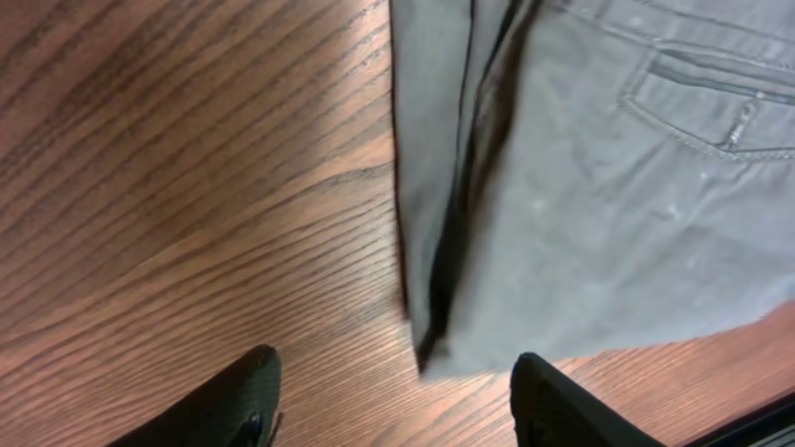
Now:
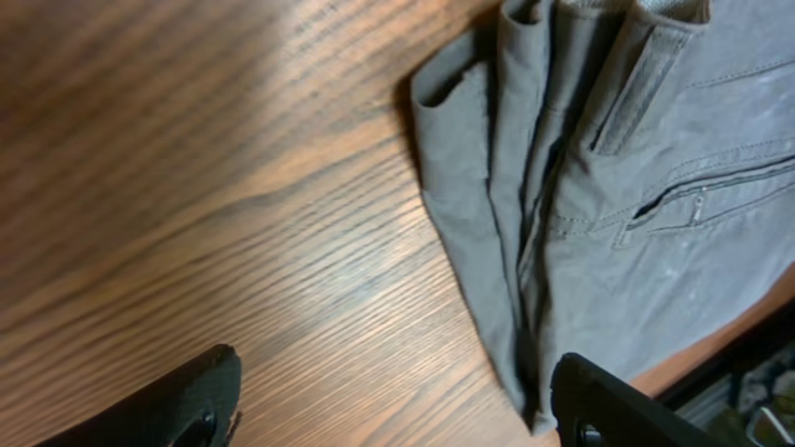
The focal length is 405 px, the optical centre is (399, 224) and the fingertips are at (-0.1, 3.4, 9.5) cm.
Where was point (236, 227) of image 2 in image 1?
[340, 198]
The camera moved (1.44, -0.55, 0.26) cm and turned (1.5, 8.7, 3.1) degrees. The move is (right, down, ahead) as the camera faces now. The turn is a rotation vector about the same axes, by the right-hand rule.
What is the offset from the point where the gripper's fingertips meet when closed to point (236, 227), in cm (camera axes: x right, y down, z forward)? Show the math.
In image 1: (340, 198)
Lens distortion: small
Corrected for the turn = (340, 198) rotated by (-1.5, -8.7, -3.1) degrees = (274, 213)
Disparity in x = 274 − 236 = 38 px
Pixels from centre = 274 − 399 = -125 px
Depth = (focal length × move right − pixels from centre × move ahead) / disparity = (405 × 1.44 − (-125) × 0.26) / 38 = (583.2 − (-32.5)) / 38 = 615.7 / 38 = 16.2 cm
Right of the camera = (x − centre x) × depth / focal length = (236 − 399) × 16.2 / 405 = -6.5 cm
Down from the camera = (y − centre y) × depth / focal length = (227 − 224) × 16.2 / 405 = 0.1 cm
Offset = (right, down, depth) − fingertips = (-6.5, 0.1, 16.2) − (-0.1, 3.4, 9.5) = (-6.4, -3.3, 6.7) cm
Is that point where the fingertips would close? no
